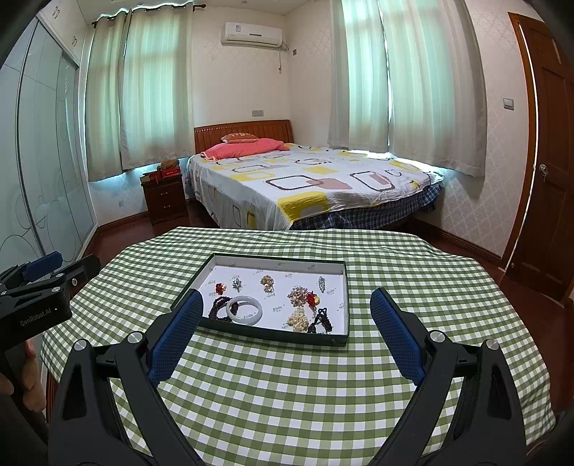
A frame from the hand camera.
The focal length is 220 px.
Between the spot at (228,107) and the spot at (290,191), the one that lies farther from the camera is the spot at (228,107).
In this photo, of the spot at (292,372) and the spot at (267,155), the one closer to the camera is the spot at (292,372).
The depth of the spot at (347,205) is 93.5 cm.
Of the spot at (188,386) and the spot at (444,222), the camera is closer to the spot at (188,386).
Measured point to point, the spot at (188,386) and the spot at (347,205) are 87.3 cm apart.
